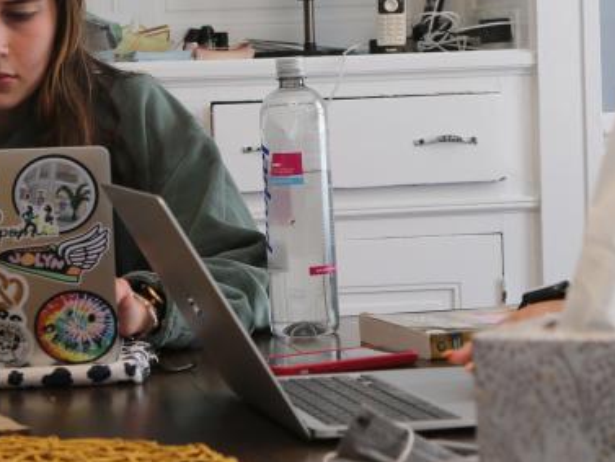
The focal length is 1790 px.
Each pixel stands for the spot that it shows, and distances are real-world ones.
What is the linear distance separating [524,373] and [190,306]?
62cm

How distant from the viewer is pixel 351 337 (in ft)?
5.88

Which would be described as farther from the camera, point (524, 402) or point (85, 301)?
point (85, 301)

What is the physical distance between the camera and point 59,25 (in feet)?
6.91

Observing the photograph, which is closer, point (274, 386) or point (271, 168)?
point (274, 386)

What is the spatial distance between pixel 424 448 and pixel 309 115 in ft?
2.61

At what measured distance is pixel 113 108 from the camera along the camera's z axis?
209 cm

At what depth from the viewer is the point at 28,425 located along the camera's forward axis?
4.31 feet

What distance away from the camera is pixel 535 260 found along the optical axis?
347 cm

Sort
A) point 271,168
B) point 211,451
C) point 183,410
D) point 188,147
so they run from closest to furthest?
point 211,451
point 183,410
point 271,168
point 188,147

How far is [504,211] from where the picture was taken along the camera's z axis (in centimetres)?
345

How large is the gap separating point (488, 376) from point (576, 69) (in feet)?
8.98

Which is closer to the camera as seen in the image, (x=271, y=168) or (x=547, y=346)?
(x=547, y=346)

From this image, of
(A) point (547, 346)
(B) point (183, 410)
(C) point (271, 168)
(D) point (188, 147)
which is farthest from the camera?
(D) point (188, 147)

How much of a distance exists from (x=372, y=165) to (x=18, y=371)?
193 cm

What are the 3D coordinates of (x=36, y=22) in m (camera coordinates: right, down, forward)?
(-0.30, -0.24, 2.05)

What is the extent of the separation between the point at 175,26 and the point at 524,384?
10.3 ft

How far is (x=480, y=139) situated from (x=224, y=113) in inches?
19.3

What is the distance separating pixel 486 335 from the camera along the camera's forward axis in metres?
0.79

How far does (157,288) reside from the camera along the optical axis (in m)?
1.71

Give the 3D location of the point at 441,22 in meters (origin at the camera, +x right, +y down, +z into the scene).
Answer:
(0.28, -0.44, 3.80)

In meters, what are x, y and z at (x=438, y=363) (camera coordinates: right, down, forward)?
(0.11, 0.11, 1.53)

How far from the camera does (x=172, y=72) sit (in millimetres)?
3338
